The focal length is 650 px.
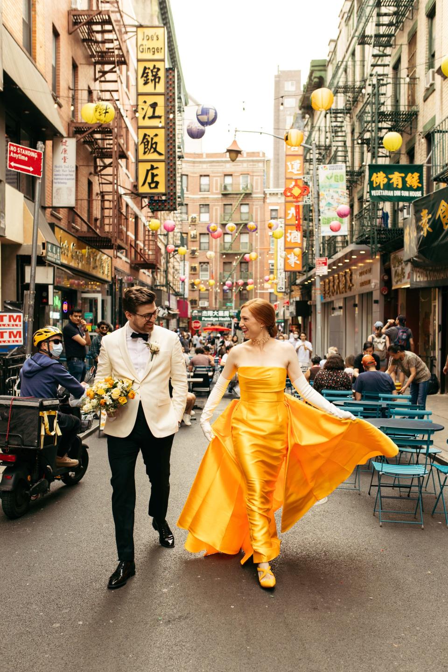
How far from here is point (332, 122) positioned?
33.9 metres

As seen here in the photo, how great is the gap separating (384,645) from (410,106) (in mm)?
20304

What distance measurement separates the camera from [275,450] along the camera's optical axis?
5.06 meters

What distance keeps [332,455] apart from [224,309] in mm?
73683

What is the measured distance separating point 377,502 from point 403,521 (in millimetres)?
952

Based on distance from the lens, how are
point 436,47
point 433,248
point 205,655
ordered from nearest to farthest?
point 205,655 → point 433,248 → point 436,47

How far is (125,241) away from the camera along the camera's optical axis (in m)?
25.0

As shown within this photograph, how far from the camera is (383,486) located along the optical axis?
23.6ft

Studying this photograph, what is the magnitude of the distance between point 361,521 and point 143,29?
81.7 feet

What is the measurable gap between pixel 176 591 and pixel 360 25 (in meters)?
28.3

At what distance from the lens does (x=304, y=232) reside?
145 ft

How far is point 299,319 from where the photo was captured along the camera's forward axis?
53844 mm

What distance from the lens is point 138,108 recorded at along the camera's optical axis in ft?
84.3

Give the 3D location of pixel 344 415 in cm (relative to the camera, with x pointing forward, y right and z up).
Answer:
(519, 97, -63)

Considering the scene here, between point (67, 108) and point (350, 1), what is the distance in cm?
1799

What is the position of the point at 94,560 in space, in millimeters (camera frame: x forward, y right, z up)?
(5230, -1049, -1810)

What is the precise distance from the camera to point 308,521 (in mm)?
6480

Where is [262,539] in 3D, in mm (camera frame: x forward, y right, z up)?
(4734, 278, -1485)

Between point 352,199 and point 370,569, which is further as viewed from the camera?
point 352,199

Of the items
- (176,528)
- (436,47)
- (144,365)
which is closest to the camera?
(144,365)

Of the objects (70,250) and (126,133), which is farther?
(126,133)

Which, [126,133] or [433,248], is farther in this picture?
[126,133]

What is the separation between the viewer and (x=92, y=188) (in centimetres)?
2436
